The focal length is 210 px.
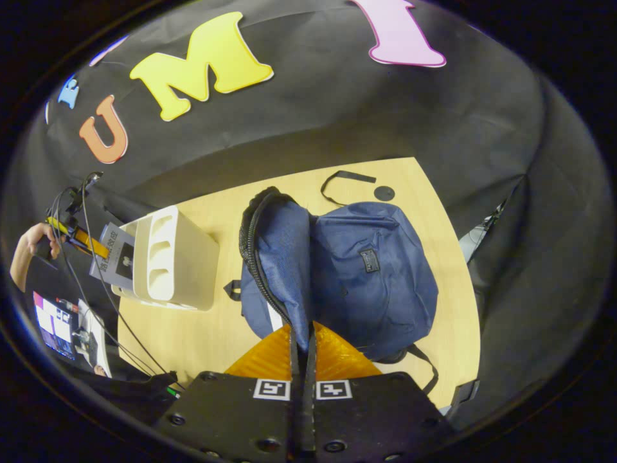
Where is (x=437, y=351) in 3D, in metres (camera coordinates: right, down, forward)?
(0.252, 0.262, 0.281)

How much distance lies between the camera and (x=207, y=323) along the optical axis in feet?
1.442

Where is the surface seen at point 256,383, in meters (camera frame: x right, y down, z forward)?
(-0.021, 0.071, 0.062)

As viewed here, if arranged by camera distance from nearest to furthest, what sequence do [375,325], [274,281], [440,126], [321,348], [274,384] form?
[274,384] < [321,348] < [274,281] < [375,325] < [440,126]

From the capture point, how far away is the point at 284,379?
2.87 inches

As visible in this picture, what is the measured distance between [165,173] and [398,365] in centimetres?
90.1

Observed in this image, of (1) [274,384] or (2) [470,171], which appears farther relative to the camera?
(2) [470,171]

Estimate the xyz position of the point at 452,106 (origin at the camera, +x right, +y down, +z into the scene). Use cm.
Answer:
(36.9, -36.7, 33.8)

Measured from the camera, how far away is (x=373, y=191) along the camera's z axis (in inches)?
20.66

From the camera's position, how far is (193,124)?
1.450 feet

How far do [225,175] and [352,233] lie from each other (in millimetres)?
465

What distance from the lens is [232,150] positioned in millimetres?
529

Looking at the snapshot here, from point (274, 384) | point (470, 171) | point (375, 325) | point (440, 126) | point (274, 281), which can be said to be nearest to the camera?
point (274, 384)

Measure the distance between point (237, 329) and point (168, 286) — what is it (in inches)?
7.65

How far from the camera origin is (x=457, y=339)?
10.98 inches

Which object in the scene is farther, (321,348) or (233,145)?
(233,145)

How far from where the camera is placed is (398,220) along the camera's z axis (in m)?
0.410

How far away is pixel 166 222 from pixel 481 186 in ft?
3.108

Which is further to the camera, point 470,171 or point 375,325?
point 470,171

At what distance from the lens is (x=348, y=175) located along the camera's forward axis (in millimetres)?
580

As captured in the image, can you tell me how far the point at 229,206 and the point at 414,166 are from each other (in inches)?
23.50

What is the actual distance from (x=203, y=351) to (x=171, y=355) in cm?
14.7

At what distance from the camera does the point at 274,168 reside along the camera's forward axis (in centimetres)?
61.0
